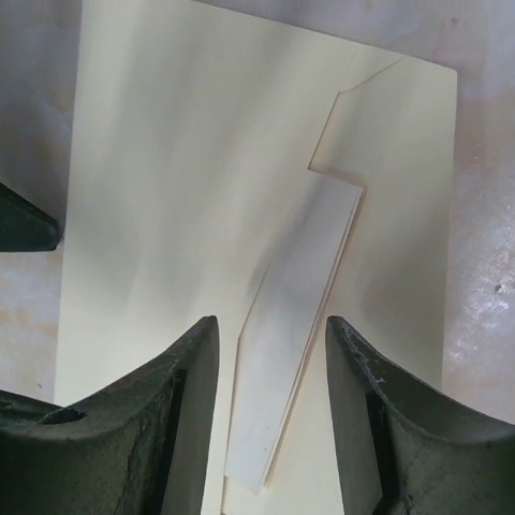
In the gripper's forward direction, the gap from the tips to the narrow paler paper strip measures 0.013 m.
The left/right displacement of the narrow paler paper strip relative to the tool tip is 0.007 m right.
